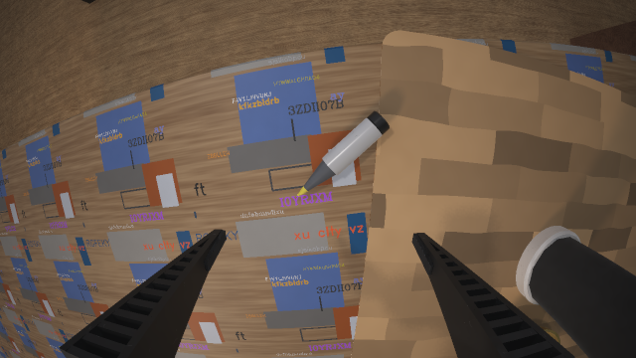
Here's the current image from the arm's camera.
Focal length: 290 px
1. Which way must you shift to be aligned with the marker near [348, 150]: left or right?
right
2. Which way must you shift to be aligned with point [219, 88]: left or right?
left
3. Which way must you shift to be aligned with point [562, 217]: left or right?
right
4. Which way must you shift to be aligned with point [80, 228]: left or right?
left
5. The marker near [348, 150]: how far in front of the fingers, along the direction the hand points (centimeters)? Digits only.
11
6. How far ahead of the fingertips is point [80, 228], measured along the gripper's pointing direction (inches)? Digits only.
5
